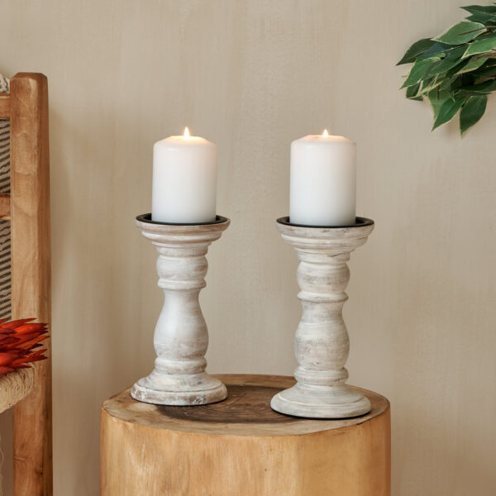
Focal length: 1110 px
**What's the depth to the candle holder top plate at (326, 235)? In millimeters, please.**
Roughly 1149 mm.

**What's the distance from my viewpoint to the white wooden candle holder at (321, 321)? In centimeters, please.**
Estimated at 118.5 cm.

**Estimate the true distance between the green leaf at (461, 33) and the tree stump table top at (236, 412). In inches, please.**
~21.1 in

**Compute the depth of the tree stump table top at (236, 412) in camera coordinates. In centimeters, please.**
Looks like 119.9 cm.

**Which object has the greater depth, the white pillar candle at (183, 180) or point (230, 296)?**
Point (230, 296), by depth.

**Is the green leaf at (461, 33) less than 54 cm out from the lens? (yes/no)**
No.

